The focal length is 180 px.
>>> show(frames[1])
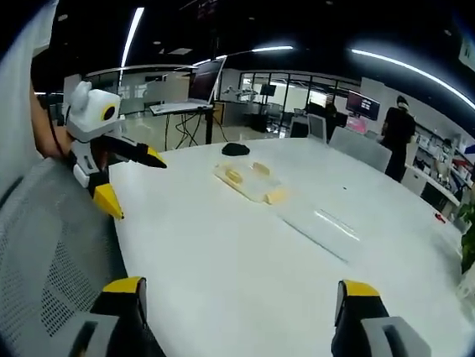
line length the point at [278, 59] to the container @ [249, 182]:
566 cm
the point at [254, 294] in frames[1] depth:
19 cm
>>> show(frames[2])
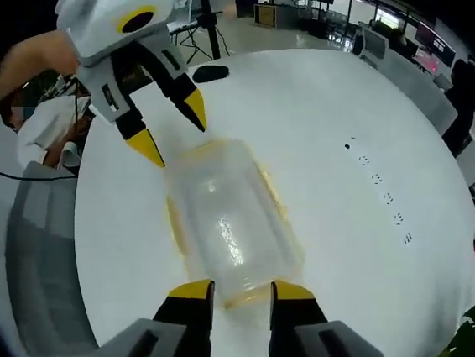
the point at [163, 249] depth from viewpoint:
23 cm
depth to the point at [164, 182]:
28 cm
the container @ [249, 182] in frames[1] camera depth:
45 cm
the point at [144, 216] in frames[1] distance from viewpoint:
29 cm
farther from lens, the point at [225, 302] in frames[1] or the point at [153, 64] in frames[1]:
The point at [153, 64] in frames[1]
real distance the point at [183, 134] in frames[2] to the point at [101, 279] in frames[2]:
31 cm
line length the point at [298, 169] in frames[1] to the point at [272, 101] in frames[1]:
503 cm
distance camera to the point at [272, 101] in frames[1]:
496 cm
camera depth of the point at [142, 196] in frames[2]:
27 cm
